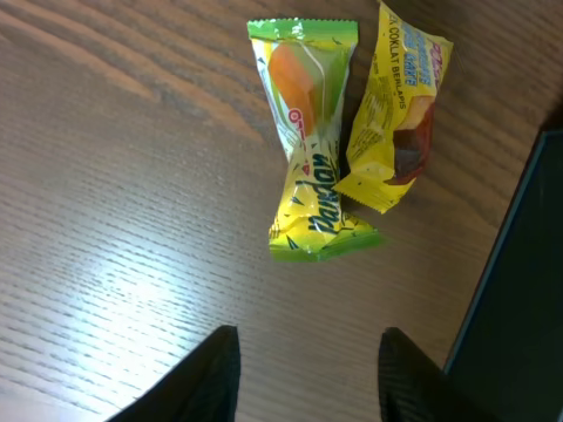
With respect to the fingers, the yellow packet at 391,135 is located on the right.
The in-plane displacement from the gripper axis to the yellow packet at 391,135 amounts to 4.3 cm right and 2.2 cm up.
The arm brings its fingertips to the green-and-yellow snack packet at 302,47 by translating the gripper 0.2 cm left, 6.2 cm up and 13.7 cm forward.
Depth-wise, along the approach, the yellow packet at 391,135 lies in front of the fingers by 11.9 cm.
